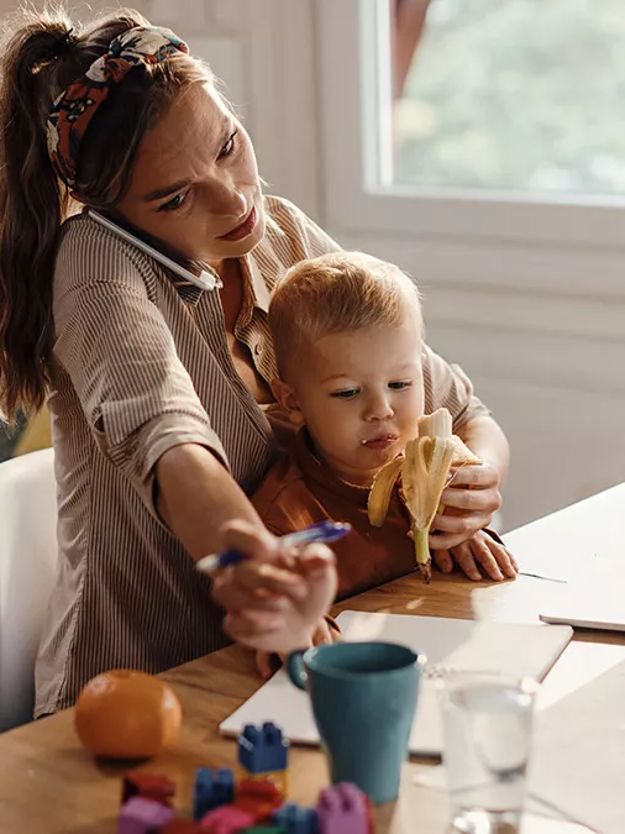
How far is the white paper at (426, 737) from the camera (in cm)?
132.1
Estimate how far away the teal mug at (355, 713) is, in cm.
103.9
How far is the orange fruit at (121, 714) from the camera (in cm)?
115.0
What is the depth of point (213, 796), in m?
1.025
